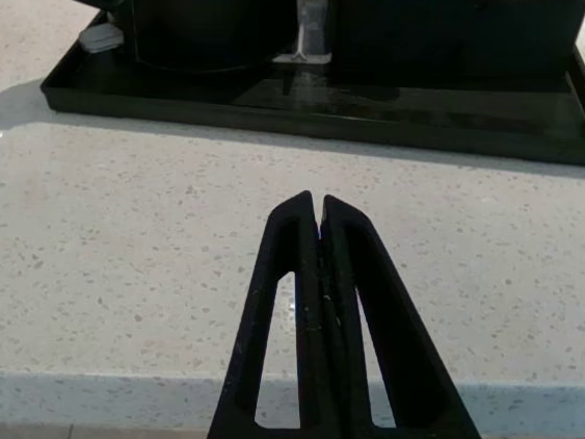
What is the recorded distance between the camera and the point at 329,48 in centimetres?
49.7

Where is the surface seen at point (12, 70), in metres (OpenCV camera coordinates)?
(-0.200, -0.106, 0.476)

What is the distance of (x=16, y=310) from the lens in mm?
312

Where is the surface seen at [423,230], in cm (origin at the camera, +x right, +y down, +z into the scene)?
(7.0, 0.6, 36.8)

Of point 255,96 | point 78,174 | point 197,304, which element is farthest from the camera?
point 255,96

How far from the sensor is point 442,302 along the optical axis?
329 mm

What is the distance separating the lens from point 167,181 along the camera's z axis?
1.278ft

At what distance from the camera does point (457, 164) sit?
1.360 feet

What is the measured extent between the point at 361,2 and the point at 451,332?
25.1 cm

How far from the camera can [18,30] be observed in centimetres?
52.1

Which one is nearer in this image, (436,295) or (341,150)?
(436,295)

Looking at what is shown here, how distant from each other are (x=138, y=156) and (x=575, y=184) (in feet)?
0.848

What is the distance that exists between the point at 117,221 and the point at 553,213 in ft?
0.789

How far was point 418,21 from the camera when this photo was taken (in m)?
0.474

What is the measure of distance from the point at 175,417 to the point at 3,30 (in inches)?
14.37

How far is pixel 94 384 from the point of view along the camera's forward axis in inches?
11.41

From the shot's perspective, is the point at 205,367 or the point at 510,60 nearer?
the point at 205,367

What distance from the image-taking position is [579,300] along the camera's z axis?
0.335m

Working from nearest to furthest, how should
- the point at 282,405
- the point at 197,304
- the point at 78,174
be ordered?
the point at 282,405 < the point at 197,304 < the point at 78,174

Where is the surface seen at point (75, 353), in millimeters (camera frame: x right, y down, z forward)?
(-98, 60, 297)

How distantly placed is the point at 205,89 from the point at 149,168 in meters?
0.088

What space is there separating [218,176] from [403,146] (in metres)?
0.119
